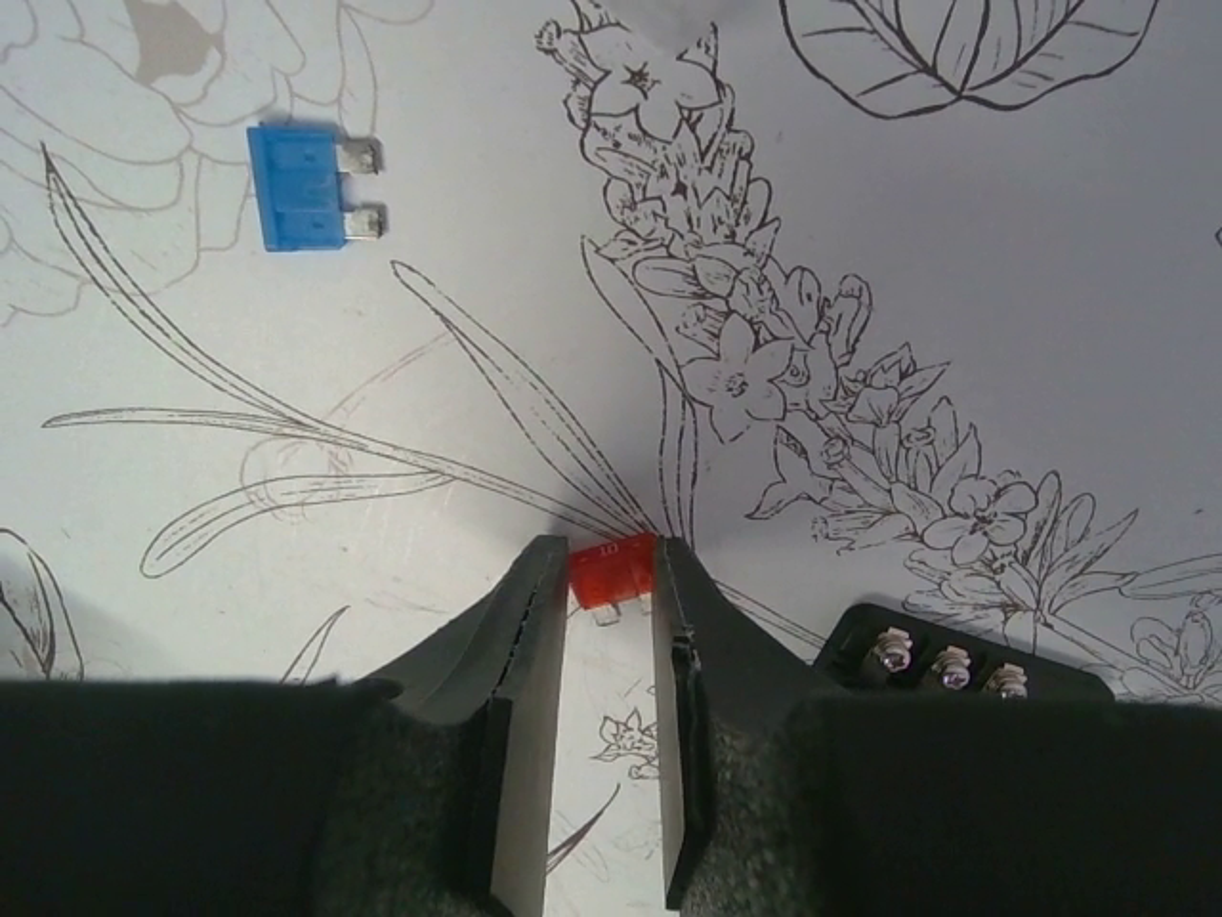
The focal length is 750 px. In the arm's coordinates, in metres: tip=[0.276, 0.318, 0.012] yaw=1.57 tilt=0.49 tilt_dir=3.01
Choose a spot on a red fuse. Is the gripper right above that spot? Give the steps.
Red fuse: at (608, 574)
Going straight down, the gripper lands at: (588, 550)
Error right in the image ≈ 0.004 m
Error up in the image ≈ -0.005 m
Image right, in the arm's axes = (cos(yaw), sin(yaw)) = (cos(1.57), sin(1.57)) = (0.001, 1.000)
Image up, in the arm's axes = (-sin(yaw), cos(yaw)) = (-1.000, 0.001)
Move = error right × image right + error up × image up = 0.004 × (0.001, 1.000) + (-0.005) × (-1.000, 0.001) = (0.005, 0.004) m
New position = tip + move = (0.276, 0.318) + (0.005, 0.004) = (0.281, 0.322) m
Distance to move = √(0.005² + 0.004²) = 0.006 m
Lined up (within 0.02 m)? 0.006 < 0.02, so yes
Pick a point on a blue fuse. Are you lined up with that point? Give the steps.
Blue fuse: at (298, 163)
Going straight down, the gripper lands at: (588, 550)
Error right in the image ≈ -0.045 m
Error up in the image ≈ 0.072 m
Image right, in the arm's axes = (cos(yaw), sin(yaw)) = (cos(1.57), sin(1.57)) = (0.001, 1.000)
Image up, in the arm's axes = (-sin(yaw), cos(yaw)) = (-1.000, 0.001)
Move = error right × image right + error up × image up = -0.045 × (0.001, 1.000) + 0.072 × (-1.000, 0.001) = (-0.072, -0.045) m
New position = tip + move = (0.276, 0.318) + (-0.072, -0.045) = (0.204, 0.273) m
Distance to move = √((-0.072)² + (-0.045)²) = 0.085 m
Lined up (within 0.02 m)? 0.085 ≥ 0.02, so no
